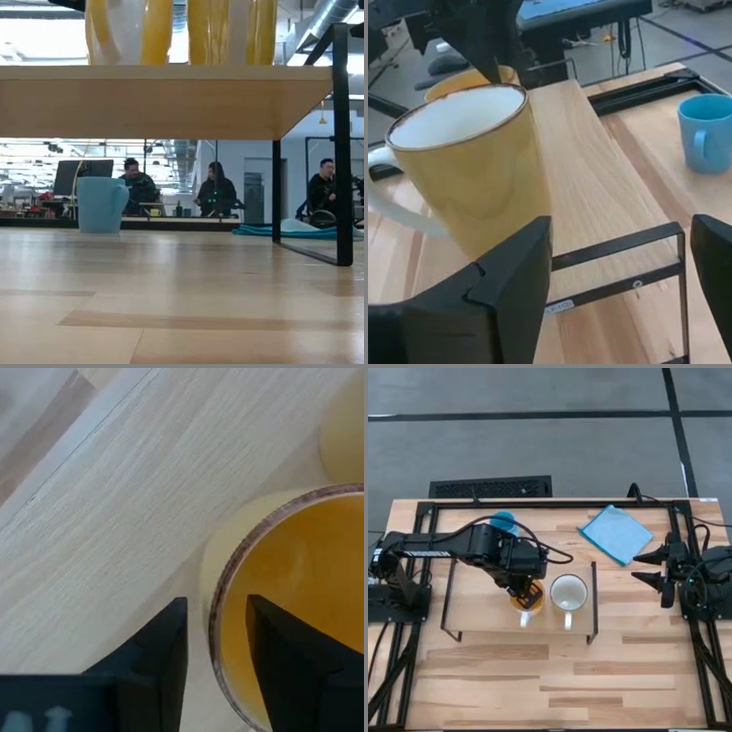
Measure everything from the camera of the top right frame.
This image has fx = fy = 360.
Operator: How far the fingers are from the blue mug near 710,131 in centimeters? Round it. Tell me briefly.
Robot: 43 cm in a straight line.
